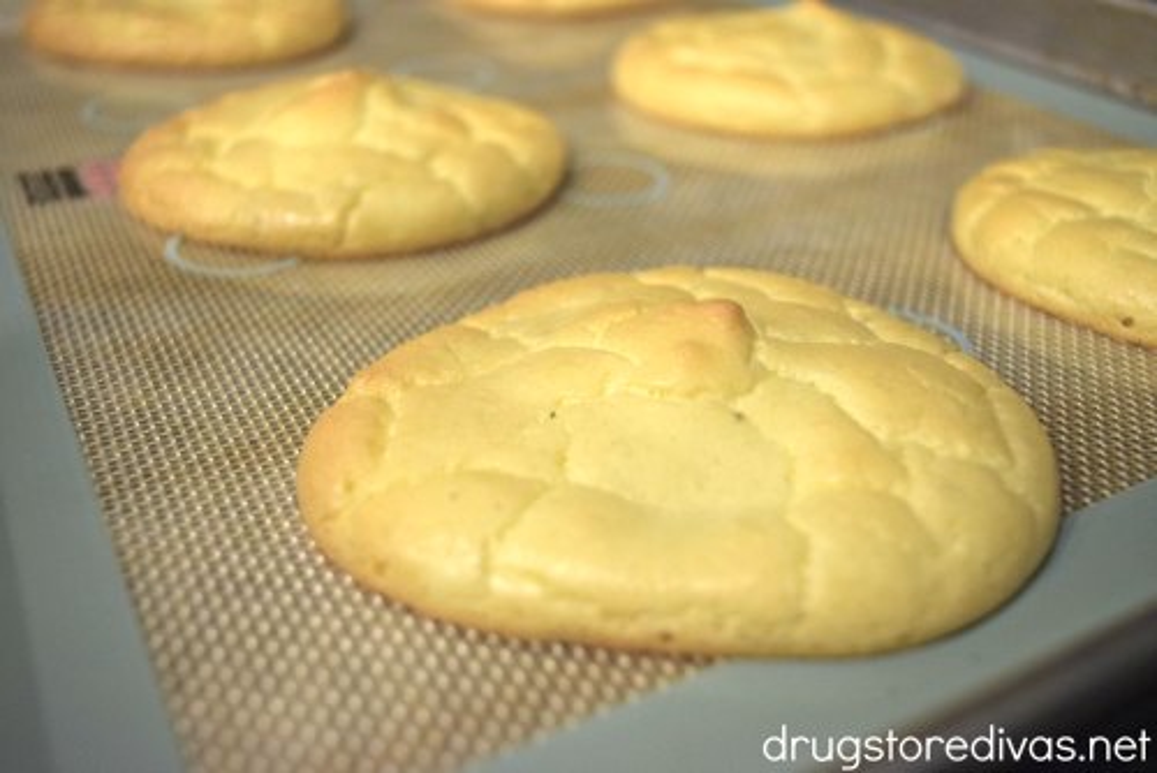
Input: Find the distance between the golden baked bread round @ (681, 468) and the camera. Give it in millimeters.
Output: Along the camera's viewing axis, the golden baked bread round @ (681, 468) is 237 mm out.
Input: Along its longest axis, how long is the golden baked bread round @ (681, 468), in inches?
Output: The estimate for the length of the golden baked bread round @ (681, 468) is 3.9 in.
